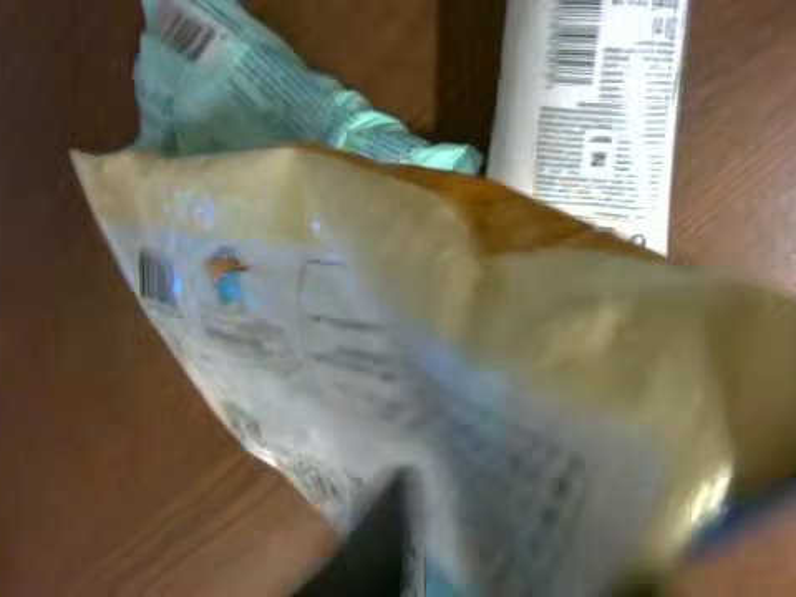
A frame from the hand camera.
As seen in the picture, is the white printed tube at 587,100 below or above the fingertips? Above.
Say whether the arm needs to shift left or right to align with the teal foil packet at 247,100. left
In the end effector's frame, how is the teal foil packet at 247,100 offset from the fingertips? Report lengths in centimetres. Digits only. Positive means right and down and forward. [-7.7, -5.6, +11.9]
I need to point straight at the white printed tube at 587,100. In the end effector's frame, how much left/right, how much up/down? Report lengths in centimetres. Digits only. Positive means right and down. [+3.1, -5.9]
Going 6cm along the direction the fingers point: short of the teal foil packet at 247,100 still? Yes.
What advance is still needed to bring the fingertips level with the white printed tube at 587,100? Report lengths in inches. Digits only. 3.4
